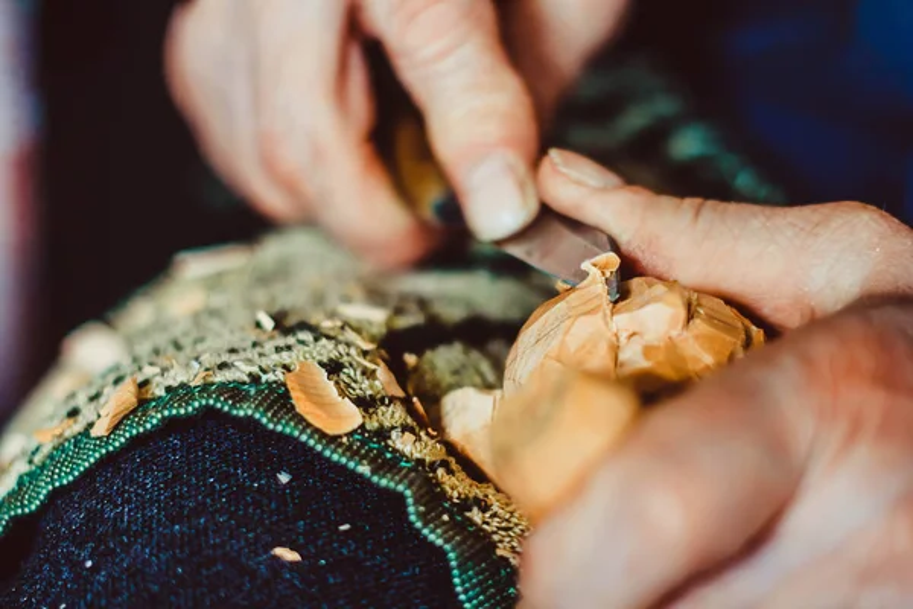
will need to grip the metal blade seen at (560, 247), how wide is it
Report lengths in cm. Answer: 1.0
